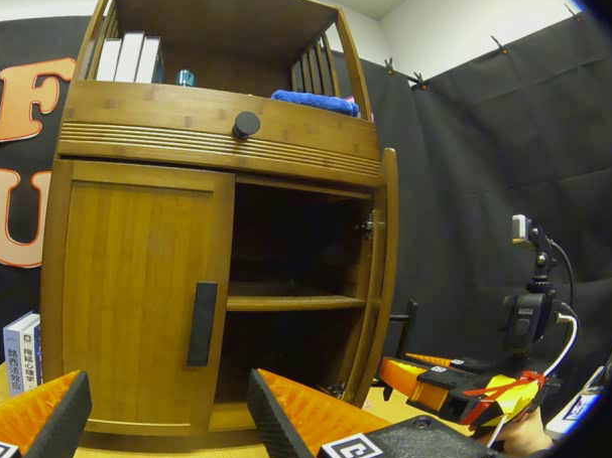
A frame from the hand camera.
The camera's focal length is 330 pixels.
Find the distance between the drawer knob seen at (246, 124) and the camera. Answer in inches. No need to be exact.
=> It's about 18 inches away.
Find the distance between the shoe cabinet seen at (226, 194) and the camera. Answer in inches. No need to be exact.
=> It's about 19 inches away.
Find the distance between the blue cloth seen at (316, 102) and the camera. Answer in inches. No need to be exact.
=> It's about 24 inches away.
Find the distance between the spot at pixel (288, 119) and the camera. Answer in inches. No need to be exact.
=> It's about 21 inches away.
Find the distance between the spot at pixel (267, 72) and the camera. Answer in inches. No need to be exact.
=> It's about 38 inches away.
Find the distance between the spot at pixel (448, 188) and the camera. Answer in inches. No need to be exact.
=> It's about 50 inches away.
